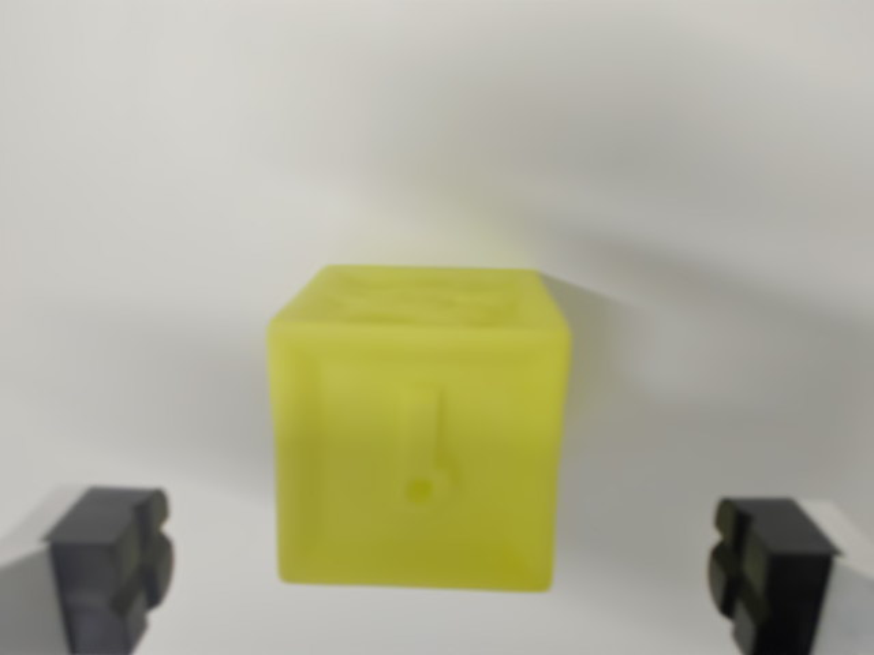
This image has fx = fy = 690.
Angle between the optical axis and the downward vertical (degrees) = 15
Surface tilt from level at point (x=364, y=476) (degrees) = 4
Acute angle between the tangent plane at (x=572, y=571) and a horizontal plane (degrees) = 0
